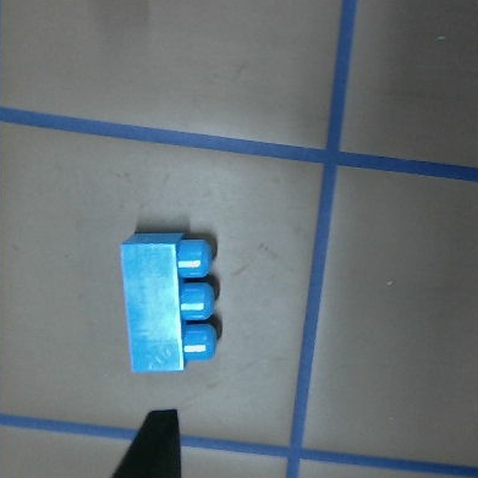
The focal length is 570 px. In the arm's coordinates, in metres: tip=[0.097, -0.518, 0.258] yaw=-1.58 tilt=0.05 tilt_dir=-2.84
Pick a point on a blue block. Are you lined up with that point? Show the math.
Blue block: pixel (161, 306)
Going straight down, the gripper lands at: (325, 235)
Offset right in the picture ≈ -0.116 m
Offset up in the picture ≈ -0.041 m
Picture right, in the arm's axes = (cos(yaw), sin(yaw)) = (cos(-1.58), sin(-1.58)) = (-0.009, -1.000)
Picture up, in the arm's axes = (-sin(yaw), cos(yaw)) = (1.000, -0.009)
Move = offset right × picture right + offset up × picture up = -0.116 × (-0.009, -1.000) + (-0.041) × (1.000, -0.009) = (-0.040, 0.116) m
New position = tip + move = (0.097, -0.518) + (-0.040, 0.116) = (0.057, -0.402) m
Distance to move = √((-0.040)² + 0.116²) = 0.123 m
Lined up (within 0.02 m)? 0.123 ≥ 0.02, so no
